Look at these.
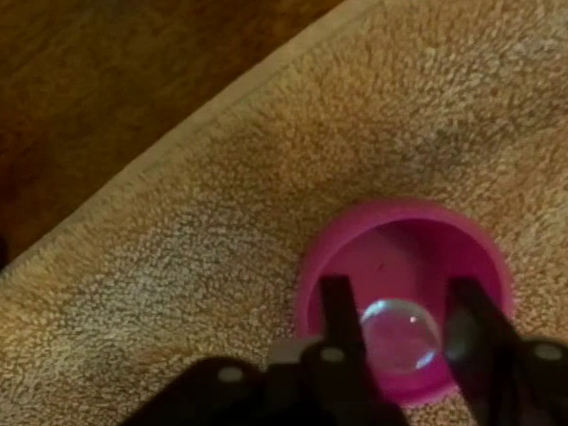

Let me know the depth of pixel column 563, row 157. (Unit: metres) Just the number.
0.219
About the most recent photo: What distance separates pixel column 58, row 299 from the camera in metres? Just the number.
0.220
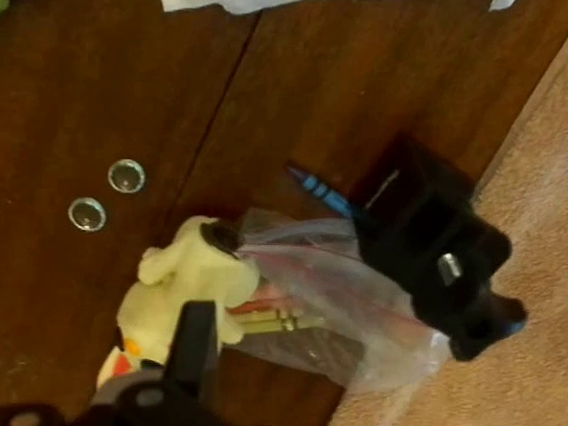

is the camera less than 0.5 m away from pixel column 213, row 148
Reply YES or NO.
YES
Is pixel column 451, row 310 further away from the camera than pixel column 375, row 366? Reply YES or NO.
NO
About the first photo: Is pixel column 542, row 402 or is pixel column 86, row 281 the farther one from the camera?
pixel column 86, row 281
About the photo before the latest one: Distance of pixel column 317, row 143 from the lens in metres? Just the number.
0.212
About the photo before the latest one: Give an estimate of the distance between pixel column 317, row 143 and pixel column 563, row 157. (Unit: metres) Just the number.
0.077
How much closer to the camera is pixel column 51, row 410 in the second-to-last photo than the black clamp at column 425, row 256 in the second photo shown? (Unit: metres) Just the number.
0.084
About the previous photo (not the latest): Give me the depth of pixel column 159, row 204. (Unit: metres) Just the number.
0.213
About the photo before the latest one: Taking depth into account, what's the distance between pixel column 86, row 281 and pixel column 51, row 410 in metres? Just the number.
0.048
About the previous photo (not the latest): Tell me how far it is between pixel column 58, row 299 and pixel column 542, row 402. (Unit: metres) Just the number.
0.157
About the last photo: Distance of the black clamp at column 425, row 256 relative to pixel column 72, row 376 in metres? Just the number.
0.244
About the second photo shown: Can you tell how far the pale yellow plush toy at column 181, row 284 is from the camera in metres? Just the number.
0.354
